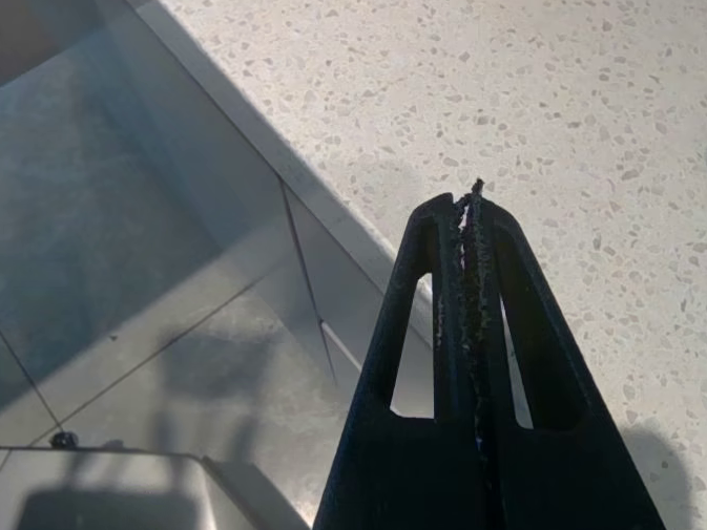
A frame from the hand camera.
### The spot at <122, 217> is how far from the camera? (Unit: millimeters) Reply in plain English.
Along the camera's viewing axis, the spot at <122, 217> is 1117 millimeters out.

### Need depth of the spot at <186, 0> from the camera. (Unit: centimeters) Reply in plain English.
The spot at <186, 0> sits 25.3 centimeters from the camera.

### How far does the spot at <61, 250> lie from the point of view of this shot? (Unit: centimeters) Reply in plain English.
The camera is separated from the spot at <61, 250> by 109.7 centimeters.

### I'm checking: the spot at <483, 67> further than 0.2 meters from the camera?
yes

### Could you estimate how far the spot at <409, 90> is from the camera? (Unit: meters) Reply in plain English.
The estimated depth of the spot at <409, 90> from the camera is 0.236 meters.

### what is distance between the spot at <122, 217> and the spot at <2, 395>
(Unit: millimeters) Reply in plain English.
The estimated distance from the spot at <2, 395> to the spot at <122, 217> is 315 millimeters.

